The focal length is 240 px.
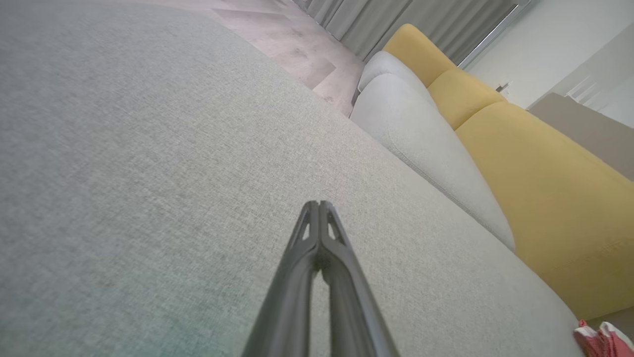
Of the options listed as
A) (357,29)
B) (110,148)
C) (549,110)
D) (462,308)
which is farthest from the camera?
(357,29)

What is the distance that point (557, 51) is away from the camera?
161.0 centimetres

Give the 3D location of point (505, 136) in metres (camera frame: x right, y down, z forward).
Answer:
(0.894, -0.252, 1.118)

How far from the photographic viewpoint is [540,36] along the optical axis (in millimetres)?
1889

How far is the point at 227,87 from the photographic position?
0.778 feet

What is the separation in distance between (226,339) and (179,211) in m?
0.07

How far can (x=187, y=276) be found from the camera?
0.394 ft

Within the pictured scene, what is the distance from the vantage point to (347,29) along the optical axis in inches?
122.33

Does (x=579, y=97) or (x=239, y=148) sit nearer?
(x=239, y=148)

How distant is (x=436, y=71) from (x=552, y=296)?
2.52m

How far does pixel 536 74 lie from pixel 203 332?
8.000 feet

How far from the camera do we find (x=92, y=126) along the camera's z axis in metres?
0.14

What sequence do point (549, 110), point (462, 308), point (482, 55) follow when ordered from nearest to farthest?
point (462, 308) → point (549, 110) → point (482, 55)

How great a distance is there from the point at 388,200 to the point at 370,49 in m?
3.53

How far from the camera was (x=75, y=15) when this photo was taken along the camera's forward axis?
0.19 meters

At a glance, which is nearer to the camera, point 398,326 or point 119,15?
point 398,326

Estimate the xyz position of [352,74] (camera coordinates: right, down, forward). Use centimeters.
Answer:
(34.9, -113.3, 235.8)

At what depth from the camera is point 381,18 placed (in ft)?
9.75

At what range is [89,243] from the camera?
0.11 m

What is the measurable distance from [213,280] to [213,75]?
0.20 meters

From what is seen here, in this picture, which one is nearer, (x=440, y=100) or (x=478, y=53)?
(x=440, y=100)

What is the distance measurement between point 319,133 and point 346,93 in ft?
5.55

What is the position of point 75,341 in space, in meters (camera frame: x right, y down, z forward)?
(-0.092, 0.058, 0.087)
